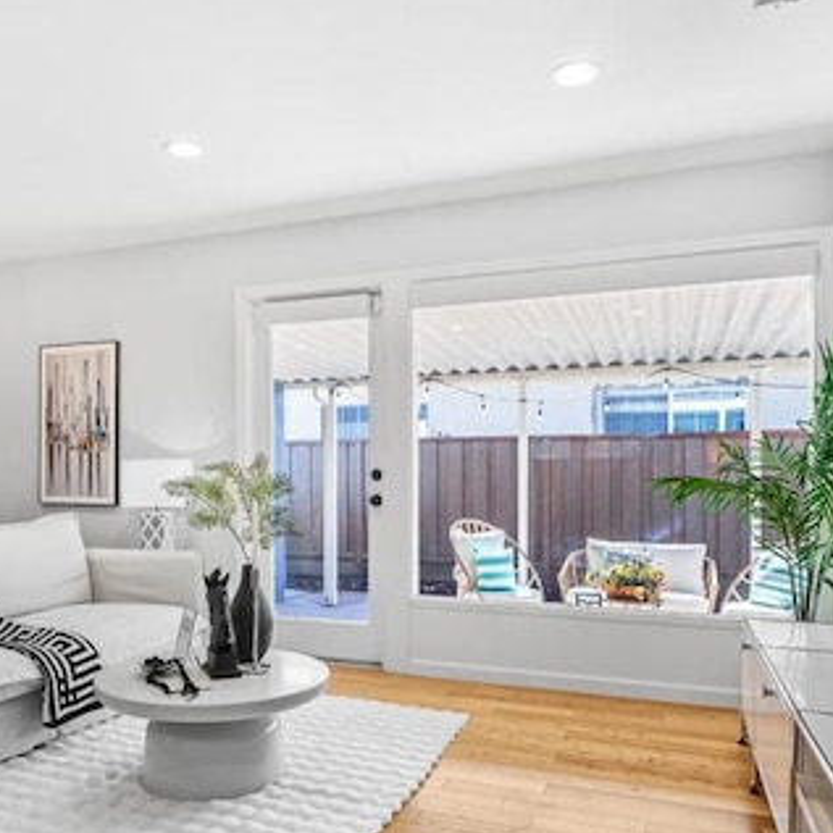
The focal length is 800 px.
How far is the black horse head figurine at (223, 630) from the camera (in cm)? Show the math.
Edge pixels: (210, 571), (224, 679)
True size ≈ 36.2 cm
Apparent size = √((224 - 210)² + (679 - 571)²) = 109 px
Distance = focal length × true size / apparent size = 800 × 36.2 / 109 = 265.7 cm
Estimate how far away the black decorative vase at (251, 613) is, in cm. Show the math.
Edge pixels: (244, 564), (258, 664)
True size ≈ 34.6 cm
Apparent size = √((258 - 244)² + (664 - 564)²) = 101 px
Distance = focal length × true size / apparent size = 800 × 34.6 / 101 = 274.1 cm
